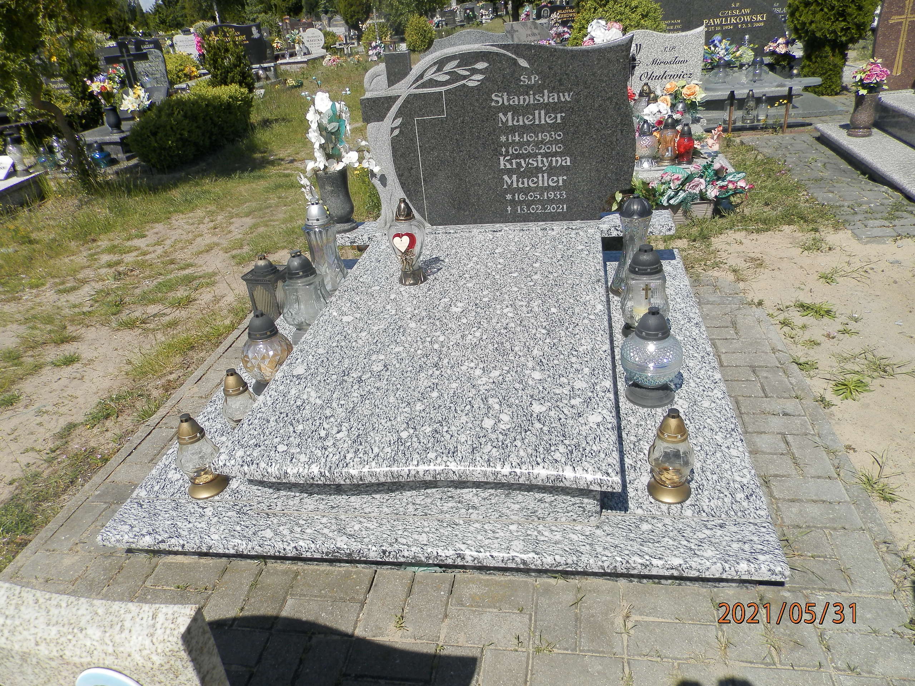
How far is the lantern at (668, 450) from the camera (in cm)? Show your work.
Edge pixels: (672, 408), (669, 503)
Real span: about 24.0 cm
Span in the image = sqrt((672 - 669)^2 + (503 - 408)^2) = 95 px
Focal length: about 660 px
Depth = focal length * real span / span in the image = 660 * 24.0 / 95 = 166.7 cm
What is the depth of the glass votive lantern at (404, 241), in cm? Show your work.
Edge pixels: (404, 198), (405, 285)
Real span: about 33.1 cm
Span in the image = sqrt((405 - 404)^2 + (285 - 198)^2) = 87 px
Depth = focal length * real span / span in the image = 660 * 33.1 / 87 = 251.1 cm
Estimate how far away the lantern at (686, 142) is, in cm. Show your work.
Edge pixels: (685, 124), (685, 163)
Real span: about 23.7 cm
Span in the image = 163 - 124 = 39 px
Depth = focal length * real span / span in the image = 660 * 23.7 / 39 = 401.1 cm
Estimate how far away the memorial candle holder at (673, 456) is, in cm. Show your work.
Edge pixels: (672, 408), (670, 503)
Real span: about 24.0 cm
Span in the image = sqrt((672 - 670)^2 + (503 - 408)^2) = 95 px
Depth = focal length * real span / span in the image = 660 * 24.0 / 95 = 166.7 cm
